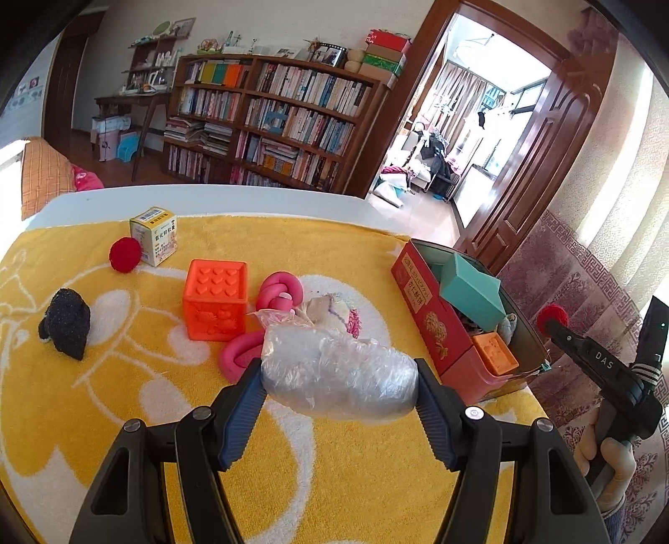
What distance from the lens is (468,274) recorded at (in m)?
0.273

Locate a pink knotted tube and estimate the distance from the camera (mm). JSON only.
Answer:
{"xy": [276, 293], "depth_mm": 253}

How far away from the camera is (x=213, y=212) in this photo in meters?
0.366

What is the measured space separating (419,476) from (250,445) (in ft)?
0.462

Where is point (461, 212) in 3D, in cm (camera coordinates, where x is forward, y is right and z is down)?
(371.8, 201.4, -133.9)

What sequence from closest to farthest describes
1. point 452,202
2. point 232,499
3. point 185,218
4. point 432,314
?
point 232,499
point 432,314
point 185,218
point 452,202

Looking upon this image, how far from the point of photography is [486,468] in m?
0.047

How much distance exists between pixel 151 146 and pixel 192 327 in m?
2.826

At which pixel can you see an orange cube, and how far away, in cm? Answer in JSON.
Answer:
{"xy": [215, 299], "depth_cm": 18.4}

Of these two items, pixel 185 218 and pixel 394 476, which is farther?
pixel 185 218

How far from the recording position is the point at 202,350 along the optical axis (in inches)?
7.91

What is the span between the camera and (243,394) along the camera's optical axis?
8.4 cm

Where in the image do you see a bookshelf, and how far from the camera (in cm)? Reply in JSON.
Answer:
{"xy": [272, 121], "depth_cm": 133.0}

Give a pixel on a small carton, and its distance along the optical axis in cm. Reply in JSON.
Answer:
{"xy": [155, 234], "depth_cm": 22.3}

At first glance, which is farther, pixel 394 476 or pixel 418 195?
pixel 418 195

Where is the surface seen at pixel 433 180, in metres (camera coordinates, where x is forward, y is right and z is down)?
(4.053, 1.692, -2.043)

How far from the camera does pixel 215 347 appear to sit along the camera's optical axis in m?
0.207

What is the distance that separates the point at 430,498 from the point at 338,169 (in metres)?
1.523

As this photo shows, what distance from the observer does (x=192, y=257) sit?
11.04 inches

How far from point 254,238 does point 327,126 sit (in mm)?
1297

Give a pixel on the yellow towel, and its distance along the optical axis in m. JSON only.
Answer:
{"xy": [126, 377], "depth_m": 0.150}

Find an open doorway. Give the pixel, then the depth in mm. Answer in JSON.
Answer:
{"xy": [460, 126], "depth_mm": 3538}

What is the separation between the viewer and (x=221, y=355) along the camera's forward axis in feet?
0.619
